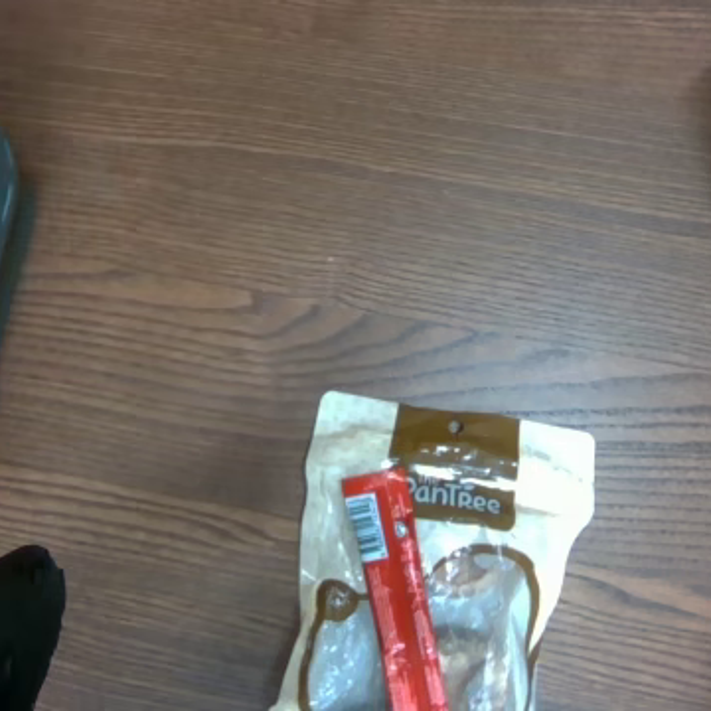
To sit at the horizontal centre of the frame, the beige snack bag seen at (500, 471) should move left.
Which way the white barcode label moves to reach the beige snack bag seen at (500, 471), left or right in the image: right.
